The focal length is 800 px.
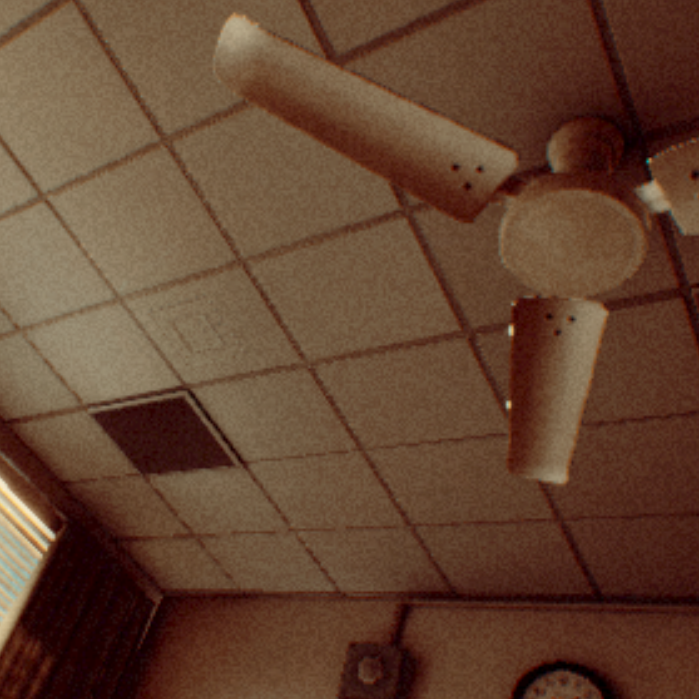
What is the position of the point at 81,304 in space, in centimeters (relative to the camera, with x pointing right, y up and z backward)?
(-121, 20, -343)

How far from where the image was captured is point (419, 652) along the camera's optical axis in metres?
4.06

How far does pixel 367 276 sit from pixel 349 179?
0.40 metres

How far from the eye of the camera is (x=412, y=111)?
205 centimetres

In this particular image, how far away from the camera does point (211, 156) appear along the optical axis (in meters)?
2.76

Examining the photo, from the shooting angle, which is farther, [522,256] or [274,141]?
[274,141]

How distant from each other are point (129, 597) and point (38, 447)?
1119mm

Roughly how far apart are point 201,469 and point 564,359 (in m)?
2.15

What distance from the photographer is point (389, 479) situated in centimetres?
371

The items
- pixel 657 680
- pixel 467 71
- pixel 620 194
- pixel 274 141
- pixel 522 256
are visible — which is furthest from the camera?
pixel 657 680

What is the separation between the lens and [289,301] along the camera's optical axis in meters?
3.13

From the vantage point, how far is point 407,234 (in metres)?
2.80

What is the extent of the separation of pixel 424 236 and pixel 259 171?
60cm

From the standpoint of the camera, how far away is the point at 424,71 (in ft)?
7.94

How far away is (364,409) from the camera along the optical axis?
11.3 feet

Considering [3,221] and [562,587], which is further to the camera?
[562,587]

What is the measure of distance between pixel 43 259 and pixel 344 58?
5.29ft

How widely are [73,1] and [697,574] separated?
3262 millimetres

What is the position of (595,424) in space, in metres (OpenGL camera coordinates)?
(0.87, -0.29, -3.20)

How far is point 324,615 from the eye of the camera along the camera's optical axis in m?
4.48

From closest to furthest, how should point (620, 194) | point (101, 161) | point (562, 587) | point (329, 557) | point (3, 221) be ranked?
point (620, 194)
point (101, 161)
point (3, 221)
point (562, 587)
point (329, 557)

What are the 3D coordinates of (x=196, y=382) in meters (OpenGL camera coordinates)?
(-0.72, -0.15, -3.59)

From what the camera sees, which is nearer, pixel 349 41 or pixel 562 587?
pixel 349 41
